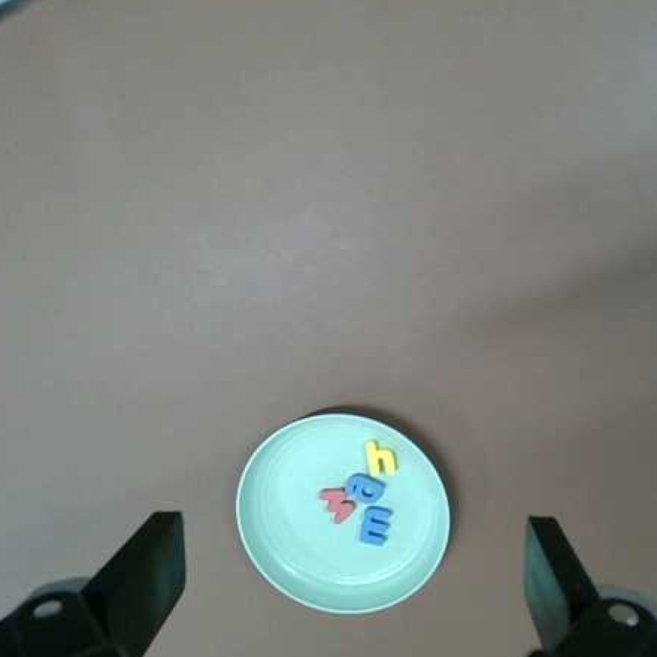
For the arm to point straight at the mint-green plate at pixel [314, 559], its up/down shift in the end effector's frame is 0.20 metres down.
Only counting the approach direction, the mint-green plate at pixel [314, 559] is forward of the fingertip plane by 0.38 metres.
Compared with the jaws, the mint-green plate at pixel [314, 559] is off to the left.
